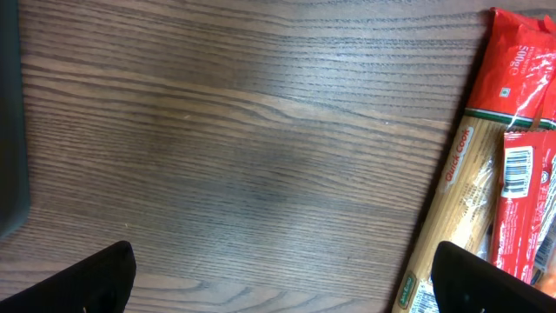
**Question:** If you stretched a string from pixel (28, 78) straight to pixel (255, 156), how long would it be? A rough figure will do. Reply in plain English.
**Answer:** 165 millimeters

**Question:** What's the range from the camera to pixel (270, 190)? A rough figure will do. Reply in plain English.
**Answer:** I'd say 219 millimeters.

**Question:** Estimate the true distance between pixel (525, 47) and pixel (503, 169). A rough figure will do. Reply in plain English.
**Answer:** Looks like 76 millimeters.

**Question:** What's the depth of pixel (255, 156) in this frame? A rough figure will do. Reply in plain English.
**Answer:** About 211 millimeters from the camera.

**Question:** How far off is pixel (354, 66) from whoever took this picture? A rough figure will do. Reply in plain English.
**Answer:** About 196 millimeters.

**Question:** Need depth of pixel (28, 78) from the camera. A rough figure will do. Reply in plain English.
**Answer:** Somewhere near 192 millimeters.

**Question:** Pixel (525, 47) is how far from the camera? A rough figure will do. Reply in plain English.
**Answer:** I'd estimate 170 millimeters.

